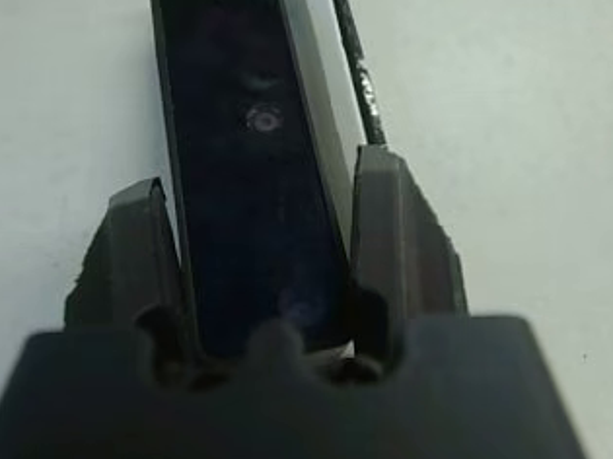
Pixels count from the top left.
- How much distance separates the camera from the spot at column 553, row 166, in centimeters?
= 15.5
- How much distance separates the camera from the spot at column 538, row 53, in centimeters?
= 16.5
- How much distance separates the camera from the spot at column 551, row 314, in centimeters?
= 14.4
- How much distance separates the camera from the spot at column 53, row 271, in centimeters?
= 14.5
